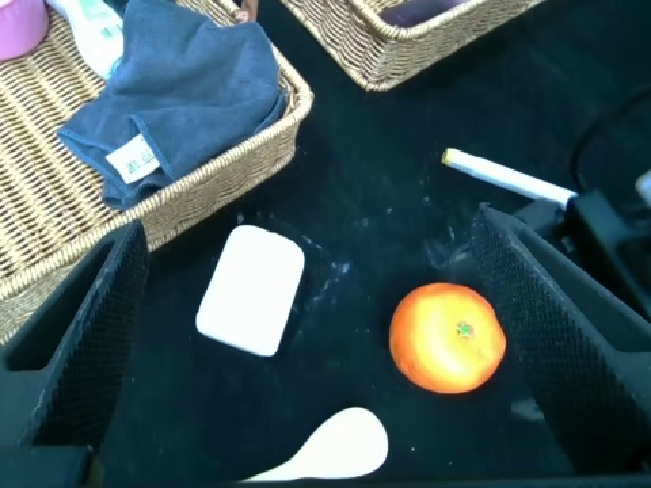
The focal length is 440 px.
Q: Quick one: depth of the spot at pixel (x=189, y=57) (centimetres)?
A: 30.2 centimetres
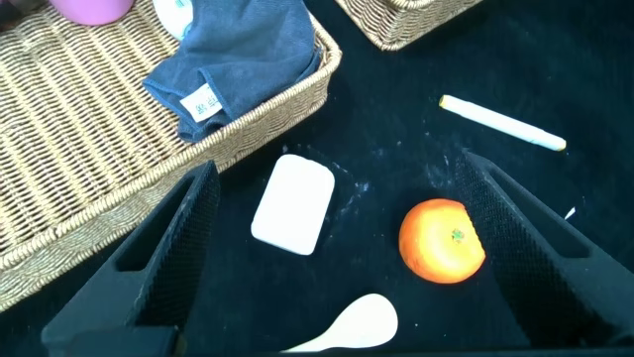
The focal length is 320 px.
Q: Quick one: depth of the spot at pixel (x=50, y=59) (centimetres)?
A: 32.0 centimetres
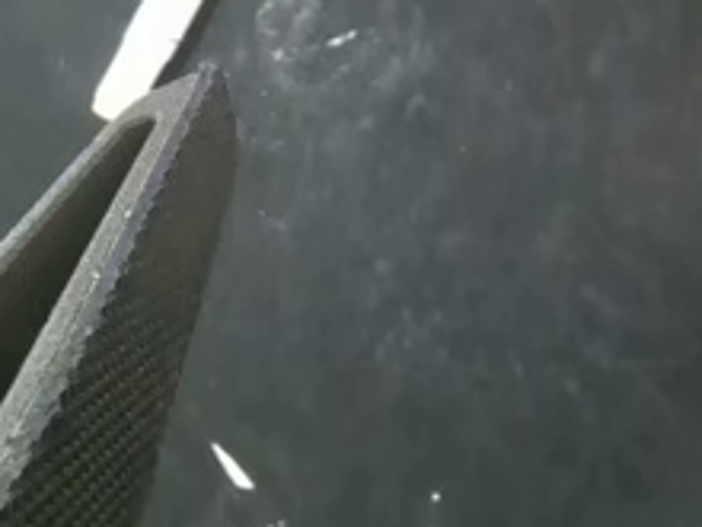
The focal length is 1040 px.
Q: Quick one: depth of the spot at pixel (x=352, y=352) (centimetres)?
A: 34.7 centimetres
